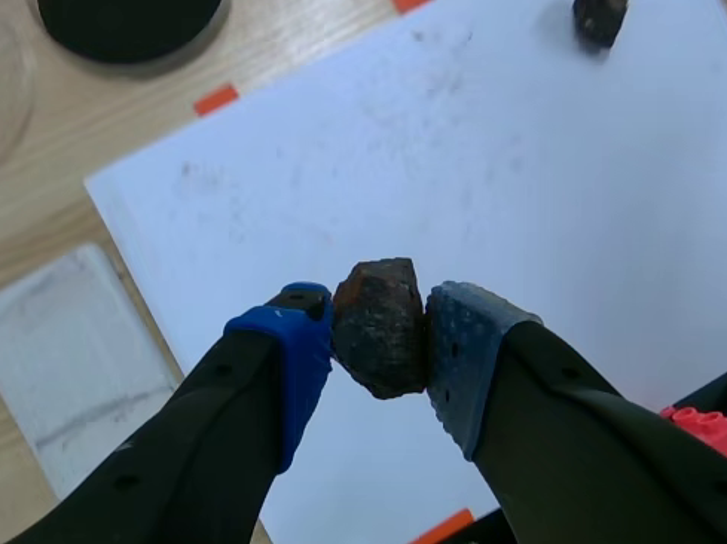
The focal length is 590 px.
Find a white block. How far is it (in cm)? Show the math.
Location: (72, 364)
Edge pixels: (7, 408), (147, 328)
Size in the image = √((147 − 7)² + (408 − 328)²) = 161 px
Actual size ≈ 6.2 cm
Distance = focal length × actual size / size in the image = 590 × 6.2 / 161 = 22.7 cm
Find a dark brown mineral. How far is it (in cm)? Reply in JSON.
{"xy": [381, 329], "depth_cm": 13.2}
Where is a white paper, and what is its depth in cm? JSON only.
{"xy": [504, 199], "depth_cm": 25.8}
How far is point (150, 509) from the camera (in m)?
0.071
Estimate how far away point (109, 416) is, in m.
0.228
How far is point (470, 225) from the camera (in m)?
0.257
